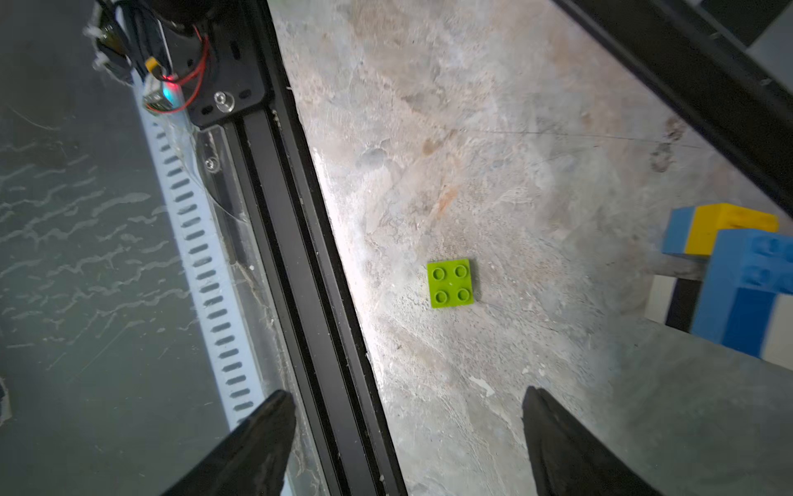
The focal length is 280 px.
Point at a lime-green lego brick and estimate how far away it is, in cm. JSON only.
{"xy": [447, 274], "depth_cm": 21.4}
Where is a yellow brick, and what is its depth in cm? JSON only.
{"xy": [720, 215], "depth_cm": 17.3}
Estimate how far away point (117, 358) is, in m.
0.247
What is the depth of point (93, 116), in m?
0.245
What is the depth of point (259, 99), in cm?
23.0
